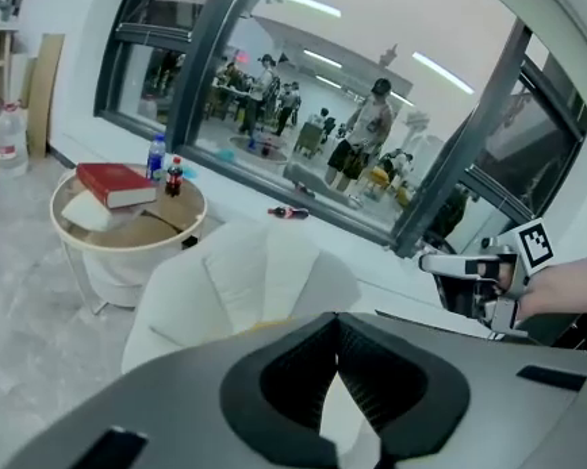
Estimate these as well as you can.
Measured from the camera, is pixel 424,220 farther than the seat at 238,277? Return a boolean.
true
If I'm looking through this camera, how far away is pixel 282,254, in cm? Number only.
71.6
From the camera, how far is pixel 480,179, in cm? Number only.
73.3
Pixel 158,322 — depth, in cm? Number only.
47.8
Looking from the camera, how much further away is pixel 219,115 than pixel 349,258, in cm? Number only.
19.7
